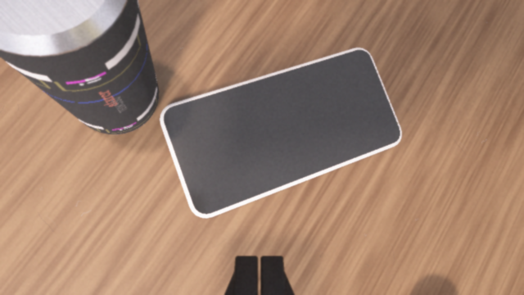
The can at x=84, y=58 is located 3.9 inches from the end effector's fingertips.
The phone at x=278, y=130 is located 4.5 inches from the end effector's fingertips.
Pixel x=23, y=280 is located 6.0 inches from the end effector's fingertips.
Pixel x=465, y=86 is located 9.2 inches from the end effector's fingertips.
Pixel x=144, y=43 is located 4.1 inches from the end effector's fingertips.
